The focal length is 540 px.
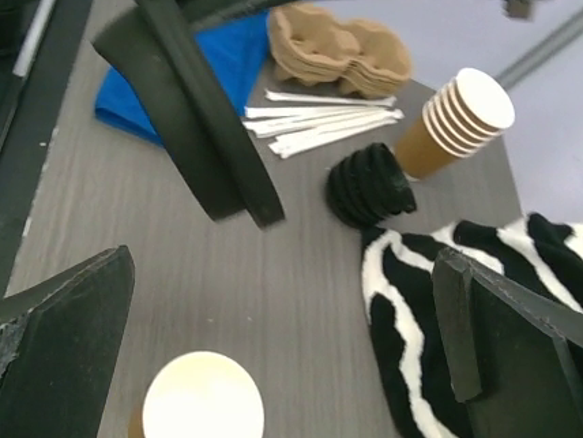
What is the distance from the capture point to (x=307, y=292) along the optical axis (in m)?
0.577

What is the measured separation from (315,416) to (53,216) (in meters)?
0.306

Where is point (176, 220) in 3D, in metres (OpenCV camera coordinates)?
(-0.115, 0.001, 0.533)

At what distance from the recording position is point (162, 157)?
55.8 cm

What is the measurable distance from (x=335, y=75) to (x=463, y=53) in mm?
346

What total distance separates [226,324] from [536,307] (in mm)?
431

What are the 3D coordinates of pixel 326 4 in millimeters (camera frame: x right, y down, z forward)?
(54, -333, 819)

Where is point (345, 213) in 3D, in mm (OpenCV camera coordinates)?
(64, -7, 631)

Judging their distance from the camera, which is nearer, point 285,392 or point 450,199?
point 285,392

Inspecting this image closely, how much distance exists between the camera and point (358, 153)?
622mm

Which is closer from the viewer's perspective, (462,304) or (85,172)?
(462,304)

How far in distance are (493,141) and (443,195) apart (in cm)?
22.6

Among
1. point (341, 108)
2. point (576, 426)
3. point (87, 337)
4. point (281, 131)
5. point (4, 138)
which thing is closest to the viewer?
point (576, 426)

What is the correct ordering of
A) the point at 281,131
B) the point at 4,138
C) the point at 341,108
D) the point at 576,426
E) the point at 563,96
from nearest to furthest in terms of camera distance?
the point at 576,426 → the point at 4,138 → the point at 281,131 → the point at 341,108 → the point at 563,96

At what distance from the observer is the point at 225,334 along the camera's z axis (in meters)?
0.506

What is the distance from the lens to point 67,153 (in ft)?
1.657

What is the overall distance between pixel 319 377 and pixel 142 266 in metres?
0.206

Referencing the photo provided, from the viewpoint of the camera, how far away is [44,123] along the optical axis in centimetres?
51.0

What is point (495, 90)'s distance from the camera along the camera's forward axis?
664 millimetres

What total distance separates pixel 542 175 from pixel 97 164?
0.687m

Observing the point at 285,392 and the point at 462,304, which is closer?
the point at 462,304

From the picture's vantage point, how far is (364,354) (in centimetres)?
57.9

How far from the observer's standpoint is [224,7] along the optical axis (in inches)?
5.72
